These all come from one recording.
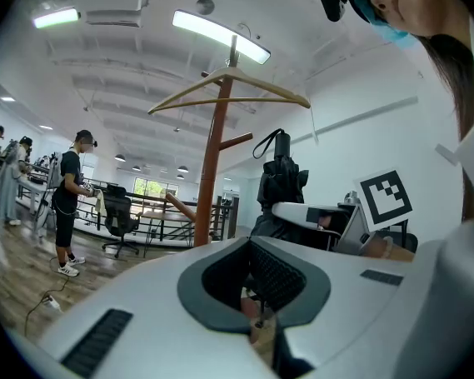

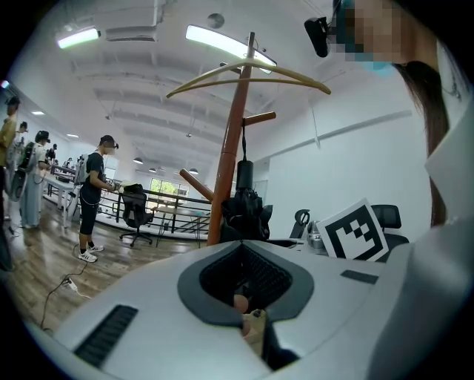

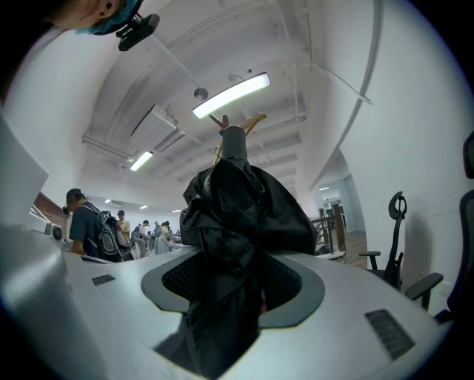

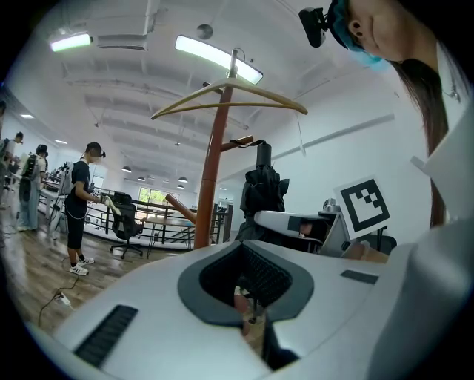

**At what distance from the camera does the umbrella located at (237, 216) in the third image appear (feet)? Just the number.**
0.3

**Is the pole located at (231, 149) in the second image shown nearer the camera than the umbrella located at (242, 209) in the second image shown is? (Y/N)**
N

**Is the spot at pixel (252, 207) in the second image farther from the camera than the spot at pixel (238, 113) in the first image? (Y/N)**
N

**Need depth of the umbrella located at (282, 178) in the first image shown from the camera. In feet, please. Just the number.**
0.6

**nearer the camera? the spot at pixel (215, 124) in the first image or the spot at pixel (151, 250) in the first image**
spot at pixel (215, 124) in the first image

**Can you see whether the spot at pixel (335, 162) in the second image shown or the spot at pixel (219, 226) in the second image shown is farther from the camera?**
spot at pixel (335, 162) in the second image shown

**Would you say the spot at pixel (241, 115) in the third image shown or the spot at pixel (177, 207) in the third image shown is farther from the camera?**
spot at pixel (177, 207) in the third image shown

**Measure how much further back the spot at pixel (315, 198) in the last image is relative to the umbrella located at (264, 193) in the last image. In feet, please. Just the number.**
3.5

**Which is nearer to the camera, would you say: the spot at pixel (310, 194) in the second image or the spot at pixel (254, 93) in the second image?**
spot at pixel (310, 194) in the second image

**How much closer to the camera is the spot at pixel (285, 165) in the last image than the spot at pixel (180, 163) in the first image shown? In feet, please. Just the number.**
10.4

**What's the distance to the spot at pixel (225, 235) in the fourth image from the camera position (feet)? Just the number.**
9.7

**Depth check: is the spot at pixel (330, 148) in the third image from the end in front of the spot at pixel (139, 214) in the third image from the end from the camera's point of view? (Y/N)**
Y

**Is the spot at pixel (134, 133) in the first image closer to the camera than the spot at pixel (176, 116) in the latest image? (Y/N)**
N

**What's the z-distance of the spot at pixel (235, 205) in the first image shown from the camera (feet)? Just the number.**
10.3

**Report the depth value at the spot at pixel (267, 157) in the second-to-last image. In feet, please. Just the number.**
13.2

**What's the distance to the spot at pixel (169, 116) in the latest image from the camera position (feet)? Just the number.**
8.7

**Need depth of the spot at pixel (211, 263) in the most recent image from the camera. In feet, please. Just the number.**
0.2

